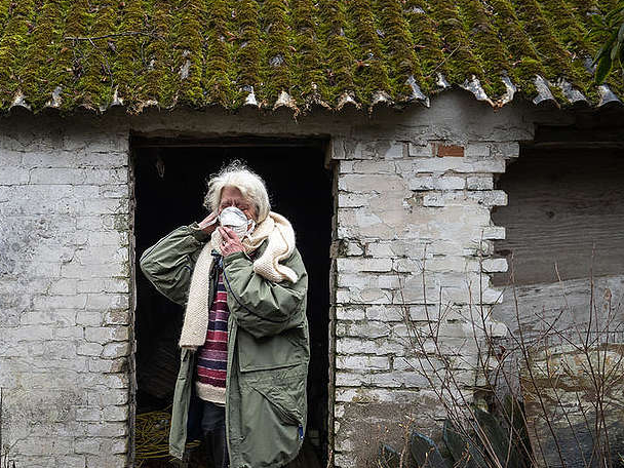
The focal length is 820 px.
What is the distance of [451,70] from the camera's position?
4.61m

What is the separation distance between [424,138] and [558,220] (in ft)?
3.66

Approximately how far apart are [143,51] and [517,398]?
2.82 meters

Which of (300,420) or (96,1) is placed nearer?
(300,420)

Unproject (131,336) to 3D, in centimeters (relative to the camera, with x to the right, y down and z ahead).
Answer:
(-105, 59, 469)

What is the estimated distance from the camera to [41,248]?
14.9 ft

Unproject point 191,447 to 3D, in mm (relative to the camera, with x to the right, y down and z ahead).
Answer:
(-970, 1727, 6468)

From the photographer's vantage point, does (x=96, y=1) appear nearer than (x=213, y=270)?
No

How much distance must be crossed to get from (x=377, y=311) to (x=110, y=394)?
1.58 meters

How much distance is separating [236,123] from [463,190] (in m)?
1.32

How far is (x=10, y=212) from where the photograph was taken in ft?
14.9

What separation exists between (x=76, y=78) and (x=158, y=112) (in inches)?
19.0

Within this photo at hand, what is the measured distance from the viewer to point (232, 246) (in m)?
3.74

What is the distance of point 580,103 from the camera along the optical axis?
4.50 meters

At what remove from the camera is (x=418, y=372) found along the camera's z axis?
463 cm

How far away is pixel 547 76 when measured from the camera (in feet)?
15.3

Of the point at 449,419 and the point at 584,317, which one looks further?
the point at 584,317

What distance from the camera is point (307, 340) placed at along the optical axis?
3.93m

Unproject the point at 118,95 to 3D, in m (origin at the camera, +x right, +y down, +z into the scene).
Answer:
(-1.02, -0.73, 4.32)

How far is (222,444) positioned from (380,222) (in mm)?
1568

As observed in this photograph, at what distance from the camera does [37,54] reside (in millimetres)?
4581
